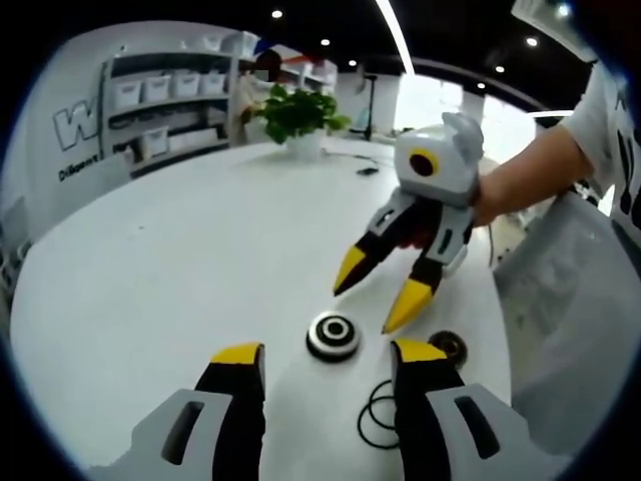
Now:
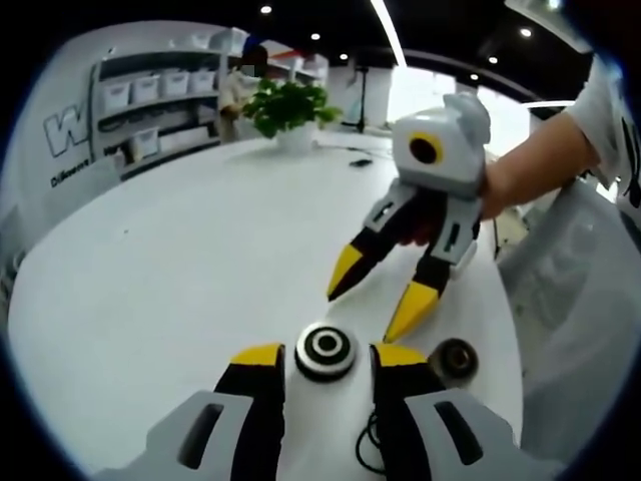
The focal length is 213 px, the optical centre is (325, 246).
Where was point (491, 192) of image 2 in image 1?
[483, 202]
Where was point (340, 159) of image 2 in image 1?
[347, 167]
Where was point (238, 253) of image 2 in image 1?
[254, 251]
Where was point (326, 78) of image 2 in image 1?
[334, 84]
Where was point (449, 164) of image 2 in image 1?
[444, 177]
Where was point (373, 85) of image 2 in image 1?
[381, 93]
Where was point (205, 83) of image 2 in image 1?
[216, 86]
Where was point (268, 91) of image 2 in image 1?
[280, 98]
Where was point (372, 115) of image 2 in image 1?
[379, 122]
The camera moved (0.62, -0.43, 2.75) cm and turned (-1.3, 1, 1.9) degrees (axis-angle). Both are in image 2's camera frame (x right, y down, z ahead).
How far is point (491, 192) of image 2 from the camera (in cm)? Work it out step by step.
Match in image 1: (483, 202)
Lens distortion: too large to triangulate
Depth by eye ~ 15.7 cm
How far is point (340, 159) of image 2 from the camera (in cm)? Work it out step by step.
Match in image 1: (347, 167)
Lens distortion: small
Corrected for the turn = (347, 167) rotated by (1.3, -1, -1.9) degrees = (341, 161)
Shift in y = 161 - 159 = 2 px, too small to triangulate
Depth by eye ~ 67.2 cm
